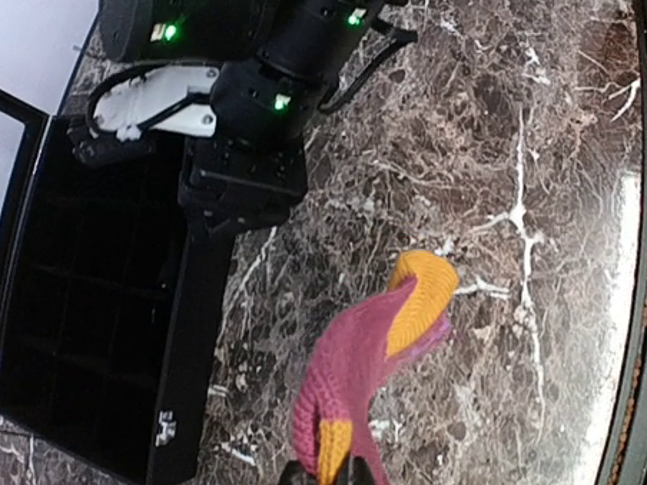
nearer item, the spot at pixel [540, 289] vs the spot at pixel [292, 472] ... the spot at pixel [292, 472]
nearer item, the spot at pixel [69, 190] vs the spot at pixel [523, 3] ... the spot at pixel [523, 3]
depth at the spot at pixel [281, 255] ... 0.460 m
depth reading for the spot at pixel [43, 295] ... 0.485 m
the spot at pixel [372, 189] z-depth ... 0.446 m
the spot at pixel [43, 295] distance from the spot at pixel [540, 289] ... 0.503 m
